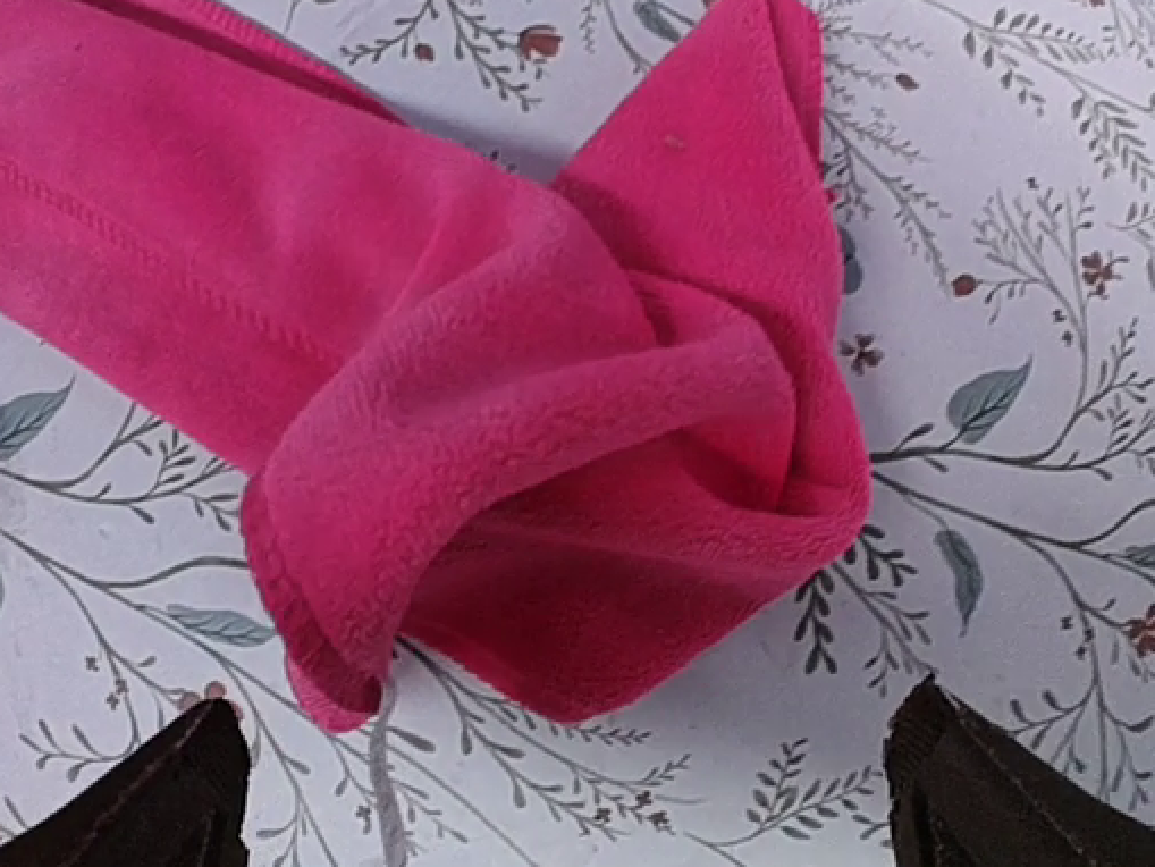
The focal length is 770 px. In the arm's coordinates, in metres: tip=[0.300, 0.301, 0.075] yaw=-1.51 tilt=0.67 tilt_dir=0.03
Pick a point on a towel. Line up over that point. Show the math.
Towel: pixel (511, 380)
Where the gripper would land: (563, 671)
Error right in the picture ~ -0.007 m
Error up in the picture ~ 0.050 m
Picture right, in the arm's axes = (cos(yaw), sin(yaw)) = (cos(-1.51), sin(-1.51)) = (0.061, -0.998)
Picture up, in the arm's axes = (-sin(yaw), cos(yaw)) = (0.998, 0.061)
Move = error right * picture right + error up * picture up = -0.007 * (0.061, -0.998) + 0.050 * (0.998, 0.061) = (0.049, 0.010) m
New position = tip + move = (0.300, 0.301) + (0.049, 0.010) = (0.349, 0.311) m
Distance to move = sqrt(0.049**2 + 0.010**2) = 0.050 m
Lined up to begin with (within 0.02 m)? 0.050 >= 0.02, so no
